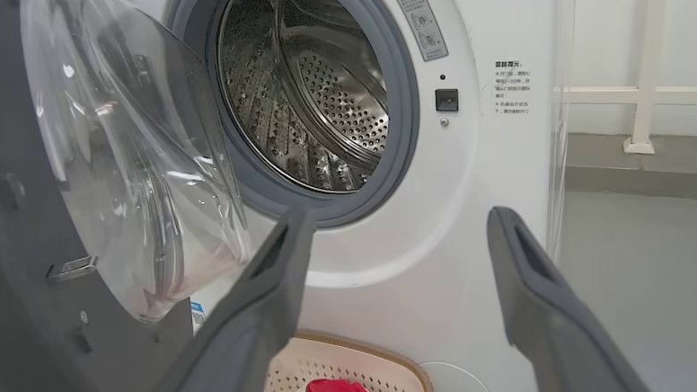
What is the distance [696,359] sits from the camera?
645 millimetres

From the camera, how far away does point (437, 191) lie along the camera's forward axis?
473 mm

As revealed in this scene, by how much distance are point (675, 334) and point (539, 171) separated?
0.543 m

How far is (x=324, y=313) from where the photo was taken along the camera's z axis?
623mm

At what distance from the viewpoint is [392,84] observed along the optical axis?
440 millimetres

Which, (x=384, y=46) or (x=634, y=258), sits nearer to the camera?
(x=384, y=46)

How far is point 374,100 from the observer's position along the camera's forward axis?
86.1 cm

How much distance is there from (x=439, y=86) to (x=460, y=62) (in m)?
0.033

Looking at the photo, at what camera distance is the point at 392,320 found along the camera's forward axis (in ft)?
1.854

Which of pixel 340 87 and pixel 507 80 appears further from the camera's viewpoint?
pixel 340 87

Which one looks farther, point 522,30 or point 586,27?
point 586,27

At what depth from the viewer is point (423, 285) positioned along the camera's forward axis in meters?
0.517

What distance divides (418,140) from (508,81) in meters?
0.118

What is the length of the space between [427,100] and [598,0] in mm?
994

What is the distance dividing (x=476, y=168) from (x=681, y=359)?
1.771 feet

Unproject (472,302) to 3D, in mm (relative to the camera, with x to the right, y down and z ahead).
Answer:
(139, 121, 495)

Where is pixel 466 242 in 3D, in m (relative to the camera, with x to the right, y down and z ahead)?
(0.125, 0.049, 0.463)

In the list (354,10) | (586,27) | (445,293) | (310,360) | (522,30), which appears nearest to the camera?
(522,30)

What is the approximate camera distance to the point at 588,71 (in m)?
1.191

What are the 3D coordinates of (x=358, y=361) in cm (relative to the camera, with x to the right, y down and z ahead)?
(1.3, 22.8, 61.3)

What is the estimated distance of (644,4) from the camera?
1.062 metres

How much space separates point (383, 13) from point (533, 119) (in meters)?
0.173

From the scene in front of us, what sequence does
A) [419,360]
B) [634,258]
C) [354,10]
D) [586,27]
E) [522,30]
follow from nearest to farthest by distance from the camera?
[522,30]
[354,10]
[419,360]
[634,258]
[586,27]
